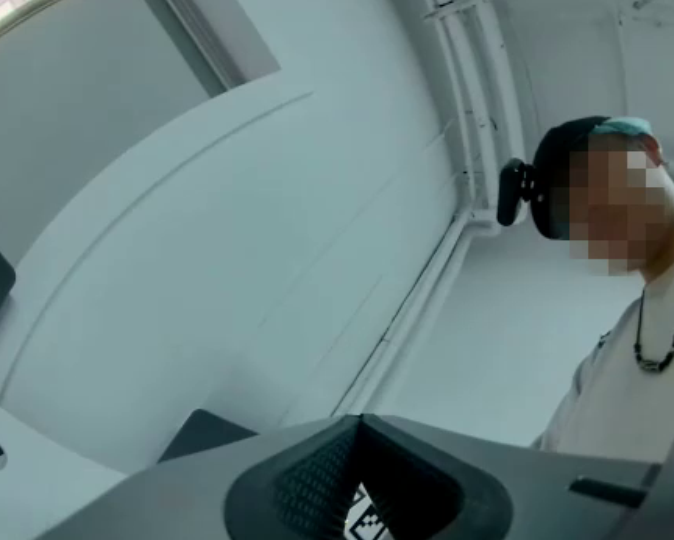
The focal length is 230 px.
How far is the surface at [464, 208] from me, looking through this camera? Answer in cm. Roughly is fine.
164

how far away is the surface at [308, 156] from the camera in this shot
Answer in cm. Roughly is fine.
76

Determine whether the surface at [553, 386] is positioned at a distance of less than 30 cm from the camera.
no

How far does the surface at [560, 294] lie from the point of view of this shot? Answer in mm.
1040

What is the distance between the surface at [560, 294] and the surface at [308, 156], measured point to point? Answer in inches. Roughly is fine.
60

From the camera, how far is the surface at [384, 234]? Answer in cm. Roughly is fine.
107

